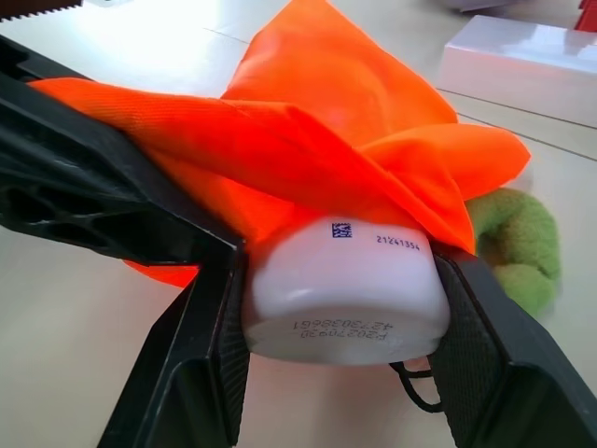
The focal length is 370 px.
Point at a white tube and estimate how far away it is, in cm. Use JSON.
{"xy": [345, 299], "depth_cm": 6.7}
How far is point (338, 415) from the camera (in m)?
0.103
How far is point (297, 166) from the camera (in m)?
0.074
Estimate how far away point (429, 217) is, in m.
0.081
